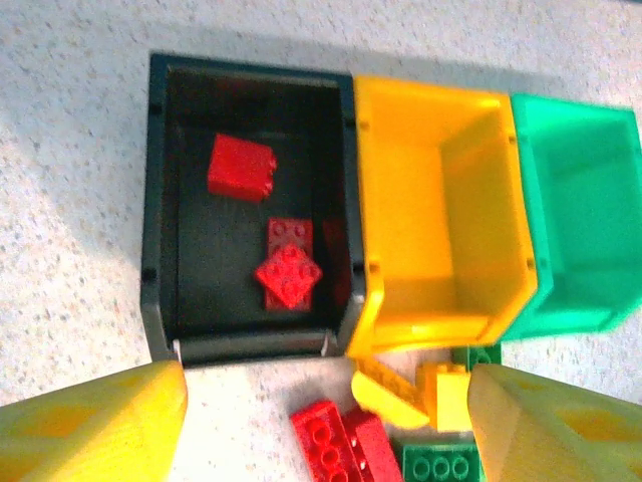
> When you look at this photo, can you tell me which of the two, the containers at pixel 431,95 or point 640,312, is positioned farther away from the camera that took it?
Point 640,312.
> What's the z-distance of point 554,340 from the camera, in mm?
~350 mm.
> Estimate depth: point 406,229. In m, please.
~0.323 m.
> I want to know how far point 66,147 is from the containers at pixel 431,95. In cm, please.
~25.3 cm.
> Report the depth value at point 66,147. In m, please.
~0.267 m.
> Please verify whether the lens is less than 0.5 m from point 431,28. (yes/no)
Yes.
